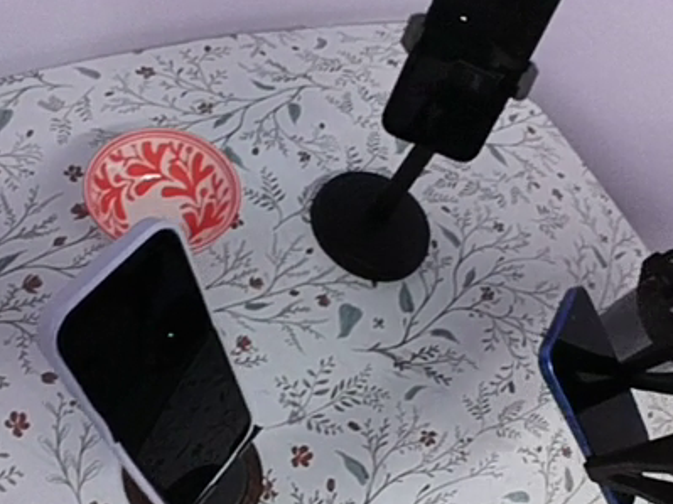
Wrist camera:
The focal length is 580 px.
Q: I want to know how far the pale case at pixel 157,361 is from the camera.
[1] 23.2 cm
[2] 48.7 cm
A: 1
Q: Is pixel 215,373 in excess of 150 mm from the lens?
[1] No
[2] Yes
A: 2
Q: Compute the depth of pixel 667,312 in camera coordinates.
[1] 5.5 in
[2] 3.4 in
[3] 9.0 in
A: 3
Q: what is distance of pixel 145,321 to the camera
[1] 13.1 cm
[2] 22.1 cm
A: 2
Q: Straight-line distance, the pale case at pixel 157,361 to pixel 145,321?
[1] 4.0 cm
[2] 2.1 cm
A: 2
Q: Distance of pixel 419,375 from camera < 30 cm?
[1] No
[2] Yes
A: 1
